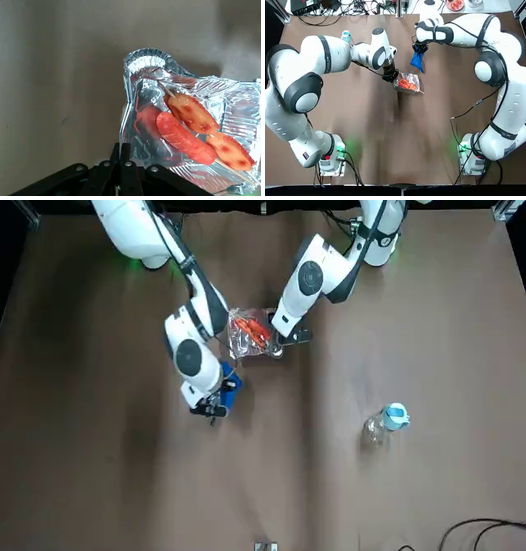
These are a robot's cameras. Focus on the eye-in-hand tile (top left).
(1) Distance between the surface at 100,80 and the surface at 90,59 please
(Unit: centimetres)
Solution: ~3.2 cm
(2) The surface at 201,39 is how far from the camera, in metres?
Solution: ~0.225 m
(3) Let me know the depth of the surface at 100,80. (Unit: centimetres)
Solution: ~23.0 cm
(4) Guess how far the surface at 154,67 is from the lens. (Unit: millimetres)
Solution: ~171 mm
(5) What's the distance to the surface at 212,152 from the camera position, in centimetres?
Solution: ~17.4 cm
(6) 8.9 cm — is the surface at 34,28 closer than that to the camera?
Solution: no
